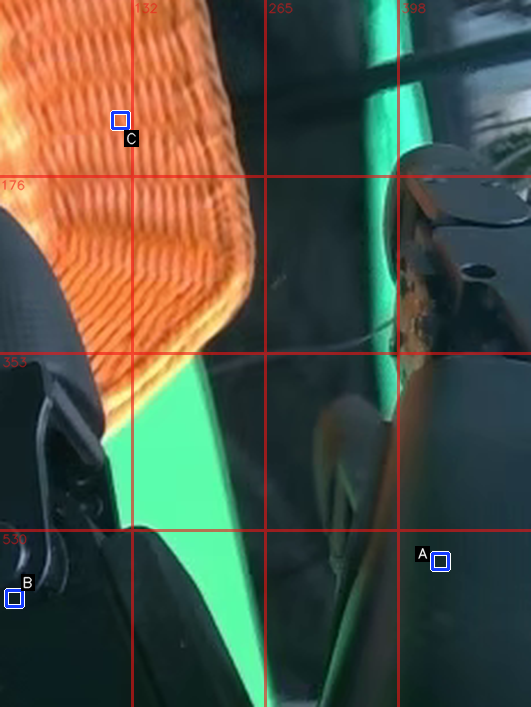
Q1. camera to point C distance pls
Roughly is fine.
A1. Approximately 15 inches

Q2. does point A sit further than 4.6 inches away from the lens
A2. No

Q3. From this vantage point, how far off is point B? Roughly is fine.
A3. Approximately 3 inches

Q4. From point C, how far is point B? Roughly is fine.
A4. Approximately 13 inches

